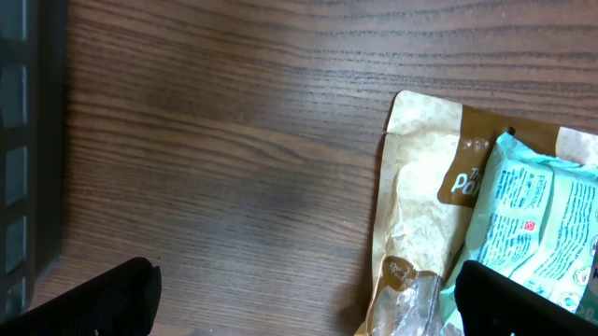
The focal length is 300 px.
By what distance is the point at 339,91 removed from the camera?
18.5 centimetres

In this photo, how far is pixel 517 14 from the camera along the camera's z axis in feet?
0.582

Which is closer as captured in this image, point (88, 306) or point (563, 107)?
point (88, 306)

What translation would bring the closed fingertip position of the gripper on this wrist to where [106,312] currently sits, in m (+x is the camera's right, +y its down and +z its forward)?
(-0.047, 0.002, -0.021)

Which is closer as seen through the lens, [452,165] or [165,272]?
[452,165]

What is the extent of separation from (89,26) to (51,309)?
166 mm

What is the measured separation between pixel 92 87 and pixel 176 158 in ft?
0.204

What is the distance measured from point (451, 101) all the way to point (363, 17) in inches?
2.99

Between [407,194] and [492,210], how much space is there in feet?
0.159

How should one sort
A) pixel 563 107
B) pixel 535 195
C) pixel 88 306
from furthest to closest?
pixel 563 107 > pixel 535 195 > pixel 88 306

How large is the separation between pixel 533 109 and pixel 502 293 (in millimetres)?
171

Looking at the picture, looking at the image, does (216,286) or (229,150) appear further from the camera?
(216,286)

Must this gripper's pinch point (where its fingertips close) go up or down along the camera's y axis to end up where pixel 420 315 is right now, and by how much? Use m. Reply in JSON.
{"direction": "down", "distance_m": 0.063}

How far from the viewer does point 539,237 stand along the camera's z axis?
17.5 cm

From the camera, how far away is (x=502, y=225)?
176 millimetres

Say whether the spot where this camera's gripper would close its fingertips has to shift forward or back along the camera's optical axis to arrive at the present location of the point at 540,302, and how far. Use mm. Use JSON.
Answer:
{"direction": "back", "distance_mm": 29}

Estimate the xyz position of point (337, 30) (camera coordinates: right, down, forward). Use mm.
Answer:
(22, -80, 175)

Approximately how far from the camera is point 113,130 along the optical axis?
0.608ft

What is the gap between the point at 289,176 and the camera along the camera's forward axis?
0.199 metres

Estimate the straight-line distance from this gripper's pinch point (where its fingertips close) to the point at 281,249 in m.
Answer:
0.122

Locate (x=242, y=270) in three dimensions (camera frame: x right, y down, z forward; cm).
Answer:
(-4.1, 7.3, 21.8)

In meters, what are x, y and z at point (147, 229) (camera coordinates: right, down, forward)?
(-0.104, 0.041, 0.206)

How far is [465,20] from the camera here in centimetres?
17.7

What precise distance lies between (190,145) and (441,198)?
0.162 m

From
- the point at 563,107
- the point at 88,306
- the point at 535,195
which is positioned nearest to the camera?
the point at 88,306

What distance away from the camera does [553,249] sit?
0.175m

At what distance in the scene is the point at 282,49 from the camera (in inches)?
6.97
